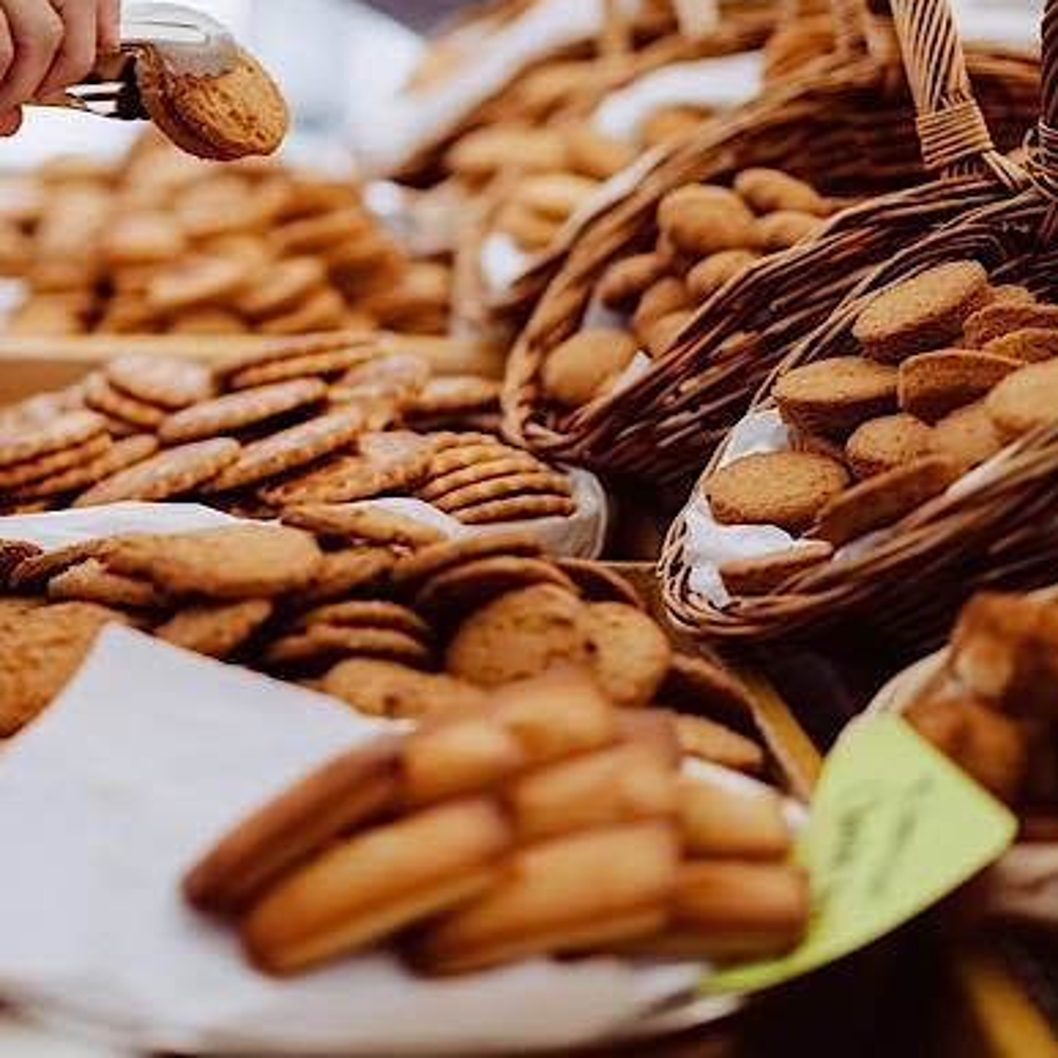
[request] The basket filled with cookies at pixel (x=788, y=198) closer than 0.6 metres to the lens? Return JSON.
[reply] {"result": false}
[request] The point at (x=1040, y=498) closer than 2 metres to the lens? Return JSON.
[reply] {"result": true}
[request] The metal tongs at pixel (x=94, y=97) closer than 0.69 metres to the lens? Return JSON.
[reply] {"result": false}
[request] The point at (x=862, y=580) closer than 3 metres to the lens? Return JSON.
[reply] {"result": true}
[request] The point at (x=228, y=734) closer than 2 metres to the lens? Return JSON.
[reply] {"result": true}
[request] The point at (x=351, y=799) closer than 2 metres to the lens? Return JSON.
[reply] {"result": true}
